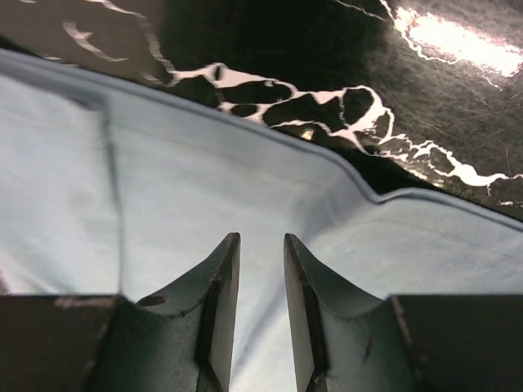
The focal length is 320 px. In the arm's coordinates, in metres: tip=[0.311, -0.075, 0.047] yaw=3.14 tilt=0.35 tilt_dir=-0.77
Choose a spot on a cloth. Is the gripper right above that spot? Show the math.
Cloth: at (163, 189)
Where the gripper would land: (278, 196)
Gap right in the image ≈ -0.070 m
Gap up in the image ≈ -0.005 m (measured in the arm's xy plane; from this camera angle, the point appears above the landing spot)
Image right, in the arm's axes = (cos(yaw), sin(yaw)) = (cos(3.14), sin(3.14)) = (-1.000, 0.002)
Image up, in the arm's axes = (-sin(yaw), cos(yaw)) = (-0.002, -1.000)
Move = gap right × image right + gap up × image up = -0.070 × (-1.000, 0.002) + (-0.005) × (-0.002, -1.000) = (0.070, 0.005) m
Goal = tip + move = (0.311, -0.075) + (0.070, 0.005) = (0.381, -0.070) m
Distance to move = √(0.070² + 0.005²) = 0.070 m
Lined up (within 0.02 m)? 0.070 ≥ 0.02, so no
